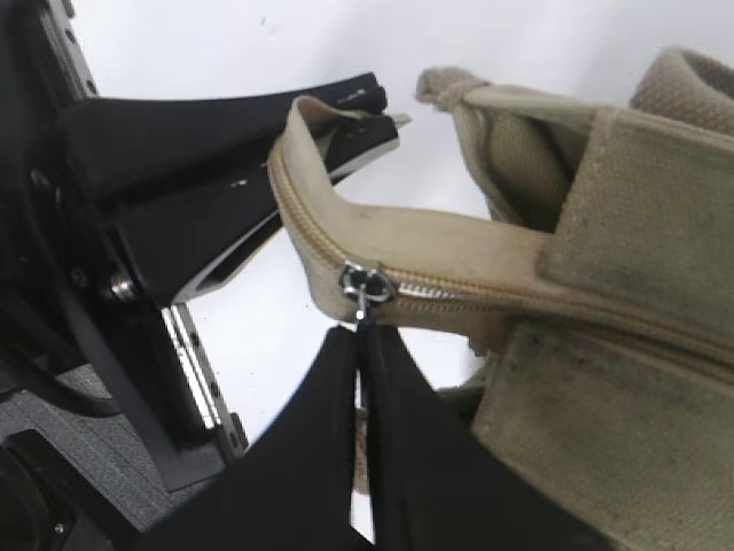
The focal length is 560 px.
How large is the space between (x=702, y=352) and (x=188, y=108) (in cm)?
11.8

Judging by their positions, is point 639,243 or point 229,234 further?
point 229,234

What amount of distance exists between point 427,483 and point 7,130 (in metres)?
0.13

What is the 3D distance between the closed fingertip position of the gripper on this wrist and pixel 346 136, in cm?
5.9

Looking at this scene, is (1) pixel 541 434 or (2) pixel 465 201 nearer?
(1) pixel 541 434

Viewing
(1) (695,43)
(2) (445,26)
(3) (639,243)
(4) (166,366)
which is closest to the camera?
(3) (639,243)

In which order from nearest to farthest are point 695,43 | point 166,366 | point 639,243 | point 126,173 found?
point 639,243 < point 126,173 < point 166,366 < point 695,43

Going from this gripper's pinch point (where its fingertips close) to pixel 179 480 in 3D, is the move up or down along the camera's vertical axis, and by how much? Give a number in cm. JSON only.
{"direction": "down", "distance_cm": 3.3}

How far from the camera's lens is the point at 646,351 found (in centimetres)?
10.2

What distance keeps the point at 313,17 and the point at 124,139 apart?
24.7 centimetres

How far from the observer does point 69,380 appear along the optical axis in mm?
146

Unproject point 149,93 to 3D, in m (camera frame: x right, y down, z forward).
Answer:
(-0.151, -0.110, 0.389)

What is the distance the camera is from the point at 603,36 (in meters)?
0.29

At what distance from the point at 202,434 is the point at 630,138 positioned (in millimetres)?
121

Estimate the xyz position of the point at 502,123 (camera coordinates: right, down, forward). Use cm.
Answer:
(2.8, -2.7, 11.7)

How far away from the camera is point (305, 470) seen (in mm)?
70

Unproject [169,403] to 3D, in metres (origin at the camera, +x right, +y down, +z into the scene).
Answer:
(-0.052, 0.039, 0.147)

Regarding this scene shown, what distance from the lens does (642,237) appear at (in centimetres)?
9.8

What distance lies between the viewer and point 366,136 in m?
0.14

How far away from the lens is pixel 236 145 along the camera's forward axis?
13.4 cm

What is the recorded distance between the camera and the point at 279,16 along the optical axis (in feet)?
1.16

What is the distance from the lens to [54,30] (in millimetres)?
158

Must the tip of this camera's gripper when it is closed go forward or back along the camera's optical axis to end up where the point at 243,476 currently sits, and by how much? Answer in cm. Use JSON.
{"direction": "back", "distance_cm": 5.2}

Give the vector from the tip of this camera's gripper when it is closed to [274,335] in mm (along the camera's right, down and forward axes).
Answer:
(-61, 28, 246)

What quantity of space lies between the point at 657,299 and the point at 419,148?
24.4cm

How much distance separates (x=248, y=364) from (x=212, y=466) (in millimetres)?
235

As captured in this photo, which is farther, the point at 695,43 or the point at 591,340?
the point at 695,43
